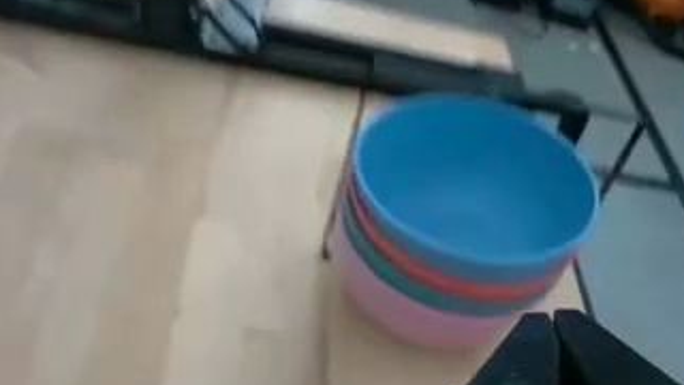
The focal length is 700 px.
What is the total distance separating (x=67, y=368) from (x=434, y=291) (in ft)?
0.774

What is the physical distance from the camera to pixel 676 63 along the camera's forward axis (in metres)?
2.964

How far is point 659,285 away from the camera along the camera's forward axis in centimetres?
186.0

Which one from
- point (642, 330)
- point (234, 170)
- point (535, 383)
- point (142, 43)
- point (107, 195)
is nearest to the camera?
point (535, 383)

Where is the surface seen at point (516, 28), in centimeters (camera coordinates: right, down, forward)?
(73.7, -69.3, 285.2)

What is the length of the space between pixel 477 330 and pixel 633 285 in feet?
5.375

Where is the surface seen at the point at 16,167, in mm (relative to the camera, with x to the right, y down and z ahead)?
(-236, -17, 568)

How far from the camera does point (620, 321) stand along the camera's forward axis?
1.731 metres

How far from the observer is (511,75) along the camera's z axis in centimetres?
79.2

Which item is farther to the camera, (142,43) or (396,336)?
(142,43)

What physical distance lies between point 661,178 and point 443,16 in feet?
3.608

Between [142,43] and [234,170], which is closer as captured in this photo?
[234,170]

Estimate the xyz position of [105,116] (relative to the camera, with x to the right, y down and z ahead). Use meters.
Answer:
(-0.193, -0.063, 0.630)

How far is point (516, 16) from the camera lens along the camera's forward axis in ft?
9.639

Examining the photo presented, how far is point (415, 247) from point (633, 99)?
8.411 feet

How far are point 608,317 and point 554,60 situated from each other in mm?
1326

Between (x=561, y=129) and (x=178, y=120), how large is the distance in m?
0.405

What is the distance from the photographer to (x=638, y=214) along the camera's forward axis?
2.084 m

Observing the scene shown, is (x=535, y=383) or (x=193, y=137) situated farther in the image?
(x=193, y=137)

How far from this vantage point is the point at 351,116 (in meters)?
0.702

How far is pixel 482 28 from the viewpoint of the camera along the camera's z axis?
278.5 centimetres

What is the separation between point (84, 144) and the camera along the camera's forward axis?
23.66 inches

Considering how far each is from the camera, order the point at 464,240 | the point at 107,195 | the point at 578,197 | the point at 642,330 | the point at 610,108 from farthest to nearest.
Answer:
the point at 610,108, the point at 642,330, the point at 107,195, the point at 464,240, the point at 578,197
